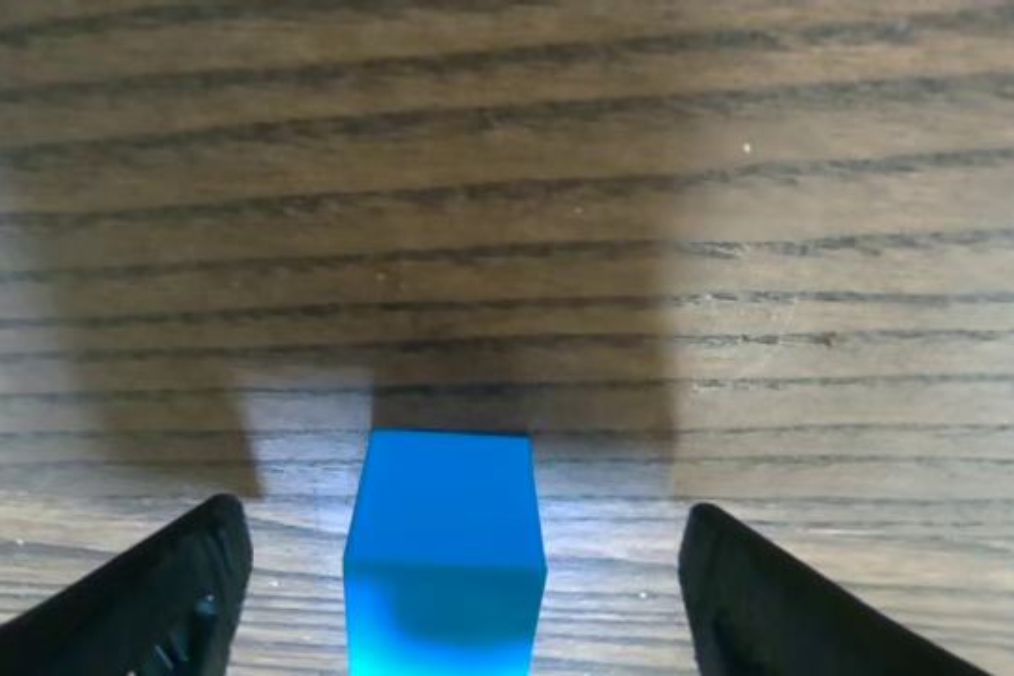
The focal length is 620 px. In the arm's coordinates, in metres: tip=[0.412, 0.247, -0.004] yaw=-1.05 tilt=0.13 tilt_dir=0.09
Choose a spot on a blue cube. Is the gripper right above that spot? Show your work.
Blue cube: at (447, 543)
Spot straight below the gripper: (467, 526)
Gap right in the picture ≈ -0.003 m
Gap up in the picture ≈ 0.011 m, after correcting for the viewing angle (in raw pixels, the point is below the landing spot)
Picture right, in the arm's axes = (cos(yaw), sin(yaw)) = (cos(-1.05), sin(-1.05)) = (0.498, -0.867)
Picture up, in the arm's axes = (-sin(yaw), cos(yaw)) = (0.867, 0.498)
Move = gap right × picture right + gap up × picture up = -0.003 × (0.498, -0.867) + 0.011 × (0.867, 0.498) = (0.008, 0.008) m
Goal = tip + move = (0.412, 0.247) + (0.008, 0.008) = (0.420, 0.255) m
Distance to move = √(0.008² + 0.008²) = 0.011 m
Lined up (within 0.02 m)? 0.011 < 0.02, so yes
